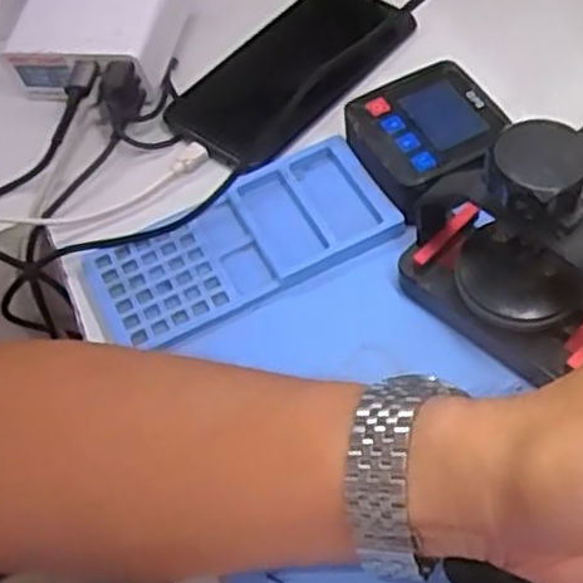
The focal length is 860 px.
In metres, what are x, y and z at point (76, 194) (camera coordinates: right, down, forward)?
(-0.117, -0.053, 0.481)

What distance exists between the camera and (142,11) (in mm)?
503

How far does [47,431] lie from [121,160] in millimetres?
217

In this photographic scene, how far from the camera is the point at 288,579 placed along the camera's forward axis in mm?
343

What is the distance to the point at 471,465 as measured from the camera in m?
0.25

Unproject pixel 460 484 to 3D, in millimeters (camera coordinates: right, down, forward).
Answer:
(50, 57, 253)

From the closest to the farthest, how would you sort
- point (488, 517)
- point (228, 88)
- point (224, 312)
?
point (488, 517), point (224, 312), point (228, 88)

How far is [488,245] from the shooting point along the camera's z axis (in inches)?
14.47

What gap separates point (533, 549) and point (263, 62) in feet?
1.23

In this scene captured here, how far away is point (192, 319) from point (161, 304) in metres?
0.02

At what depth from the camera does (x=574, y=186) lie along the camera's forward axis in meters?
0.30

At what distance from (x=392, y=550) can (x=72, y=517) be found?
119 mm

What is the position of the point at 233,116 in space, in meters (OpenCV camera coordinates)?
(-0.035, -0.108, 0.535)

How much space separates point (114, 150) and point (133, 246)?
7.9cm

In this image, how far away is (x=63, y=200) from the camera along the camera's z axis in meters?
0.48

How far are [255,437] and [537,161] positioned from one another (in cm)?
14.0

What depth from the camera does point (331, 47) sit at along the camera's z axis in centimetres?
55.0

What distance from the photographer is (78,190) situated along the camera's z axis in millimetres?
484

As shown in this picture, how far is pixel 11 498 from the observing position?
32.2cm

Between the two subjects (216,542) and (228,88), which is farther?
(228,88)

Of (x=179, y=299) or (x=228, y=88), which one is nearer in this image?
(x=179, y=299)

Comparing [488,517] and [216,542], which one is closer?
[488,517]

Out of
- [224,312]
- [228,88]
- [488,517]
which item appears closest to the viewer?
[488,517]
